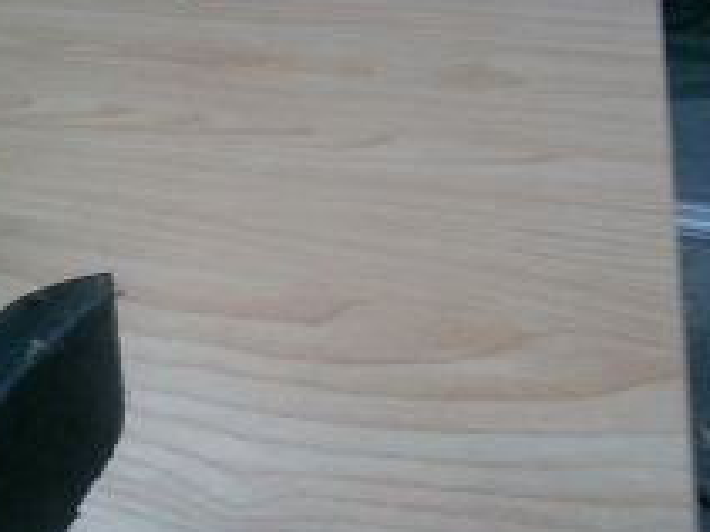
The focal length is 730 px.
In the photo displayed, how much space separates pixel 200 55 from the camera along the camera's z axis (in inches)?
14.50

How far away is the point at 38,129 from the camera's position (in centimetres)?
31.2

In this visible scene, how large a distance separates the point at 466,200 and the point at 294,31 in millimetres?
177

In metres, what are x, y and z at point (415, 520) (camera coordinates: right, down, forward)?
(0.014, 0.057, 0.164)

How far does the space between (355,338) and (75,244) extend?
0.11 metres

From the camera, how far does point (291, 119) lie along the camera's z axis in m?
0.31

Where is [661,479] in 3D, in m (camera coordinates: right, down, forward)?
(0.072, 0.050, 0.171)

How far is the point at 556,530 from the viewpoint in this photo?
161mm

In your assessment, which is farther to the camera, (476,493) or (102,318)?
(476,493)

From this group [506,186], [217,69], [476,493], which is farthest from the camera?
[217,69]

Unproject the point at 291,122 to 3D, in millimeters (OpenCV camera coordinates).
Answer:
(-27, -60, 311)

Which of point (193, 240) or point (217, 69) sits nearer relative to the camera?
point (193, 240)

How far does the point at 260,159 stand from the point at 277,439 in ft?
0.45

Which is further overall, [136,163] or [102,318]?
[136,163]

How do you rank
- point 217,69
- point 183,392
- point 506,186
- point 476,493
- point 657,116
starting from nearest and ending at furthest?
point 476,493
point 183,392
point 506,186
point 657,116
point 217,69

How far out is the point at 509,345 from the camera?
0.676ft

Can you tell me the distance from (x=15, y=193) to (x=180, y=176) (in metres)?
0.06

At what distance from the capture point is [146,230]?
253 mm

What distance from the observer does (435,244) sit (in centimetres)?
24.2

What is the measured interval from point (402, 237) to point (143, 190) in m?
0.10

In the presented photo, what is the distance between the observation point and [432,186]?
0.885 ft

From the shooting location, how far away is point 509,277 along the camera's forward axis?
0.749ft
